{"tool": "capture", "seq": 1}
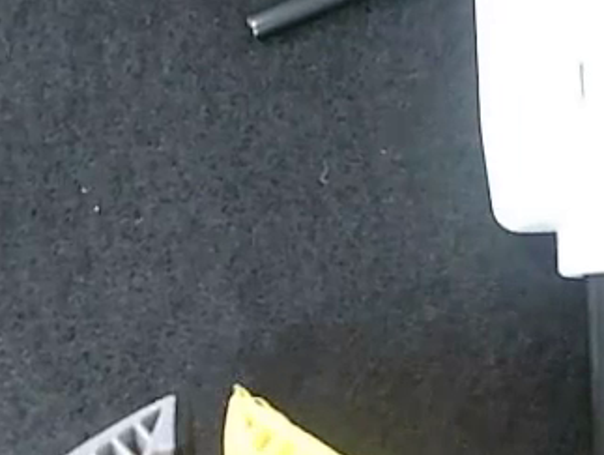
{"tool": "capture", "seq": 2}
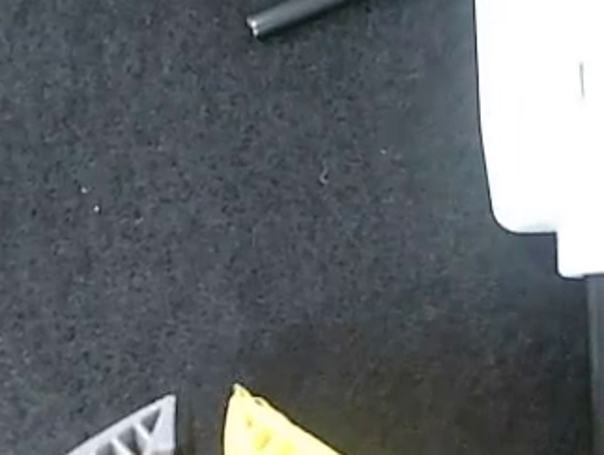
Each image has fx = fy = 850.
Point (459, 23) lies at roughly 148mm from the camera.
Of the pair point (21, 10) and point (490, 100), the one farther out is point (21, 10).
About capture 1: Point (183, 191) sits 147mm from the camera.
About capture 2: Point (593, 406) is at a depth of 135mm.
